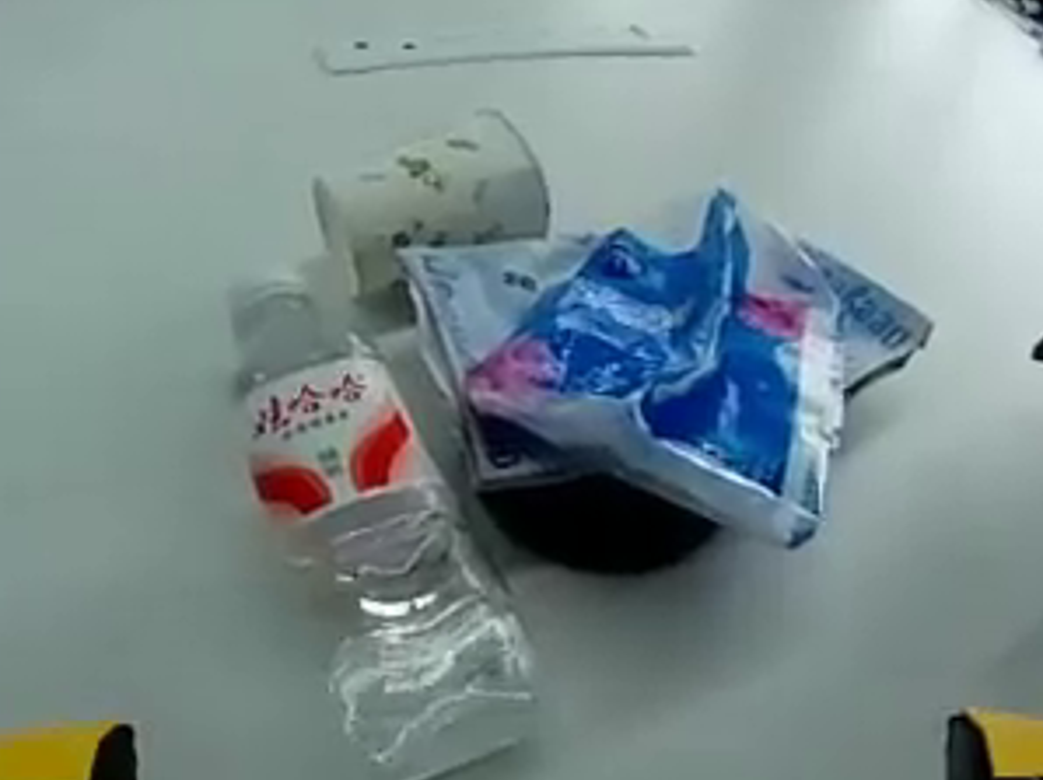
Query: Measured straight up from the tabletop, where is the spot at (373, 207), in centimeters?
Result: 5.1 centimetres
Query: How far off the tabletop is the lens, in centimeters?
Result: 21.7 centimetres
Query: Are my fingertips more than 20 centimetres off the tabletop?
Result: no
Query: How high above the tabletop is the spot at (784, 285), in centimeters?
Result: 4.4 centimetres
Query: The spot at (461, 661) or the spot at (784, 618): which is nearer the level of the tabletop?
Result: the spot at (784, 618)
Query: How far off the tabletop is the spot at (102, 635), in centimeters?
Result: 0.0 centimetres
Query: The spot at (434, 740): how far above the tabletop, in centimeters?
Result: 1.5 centimetres
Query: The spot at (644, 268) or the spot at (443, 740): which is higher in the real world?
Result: the spot at (644, 268)
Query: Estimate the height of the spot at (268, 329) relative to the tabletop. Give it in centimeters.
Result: 4.3 centimetres
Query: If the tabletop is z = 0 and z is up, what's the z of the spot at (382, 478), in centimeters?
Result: 5.8 centimetres
